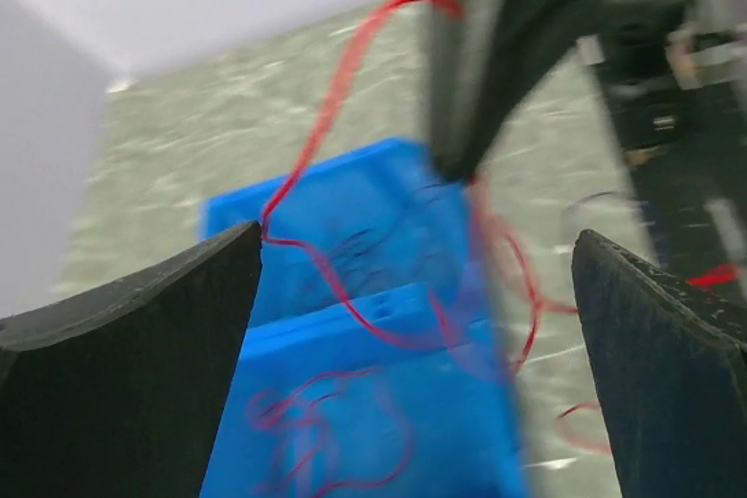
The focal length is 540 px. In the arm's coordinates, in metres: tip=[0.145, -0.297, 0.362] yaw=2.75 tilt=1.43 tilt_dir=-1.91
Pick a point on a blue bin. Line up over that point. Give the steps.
Blue bin: at (421, 417)
Spot straight below the gripper: (570, 414)
Gap right in the image ≈ -0.127 m
Gap up in the image ≈ 0.001 m
Image right, in the arm's axes = (cos(yaw), sin(yaw)) = (cos(2.75), sin(2.75)) = (-0.924, 0.382)
Image up, in the arm's axes = (-sin(yaw), cos(yaw)) = (-0.382, -0.924)
Move = gap right × image right + gap up × image up = -0.127 × (-0.924, 0.382) + 0.001 × (-0.382, -0.924) = (0.117, -0.049) m
New position = tip + move = (0.145, -0.297) + (0.117, -0.049) = (0.262, -0.346) m
Distance to move = √(0.117² + (-0.049)²) = 0.127 m
Lined up already (within 0.02 m)? 0.127 ≥ 0.02, so no
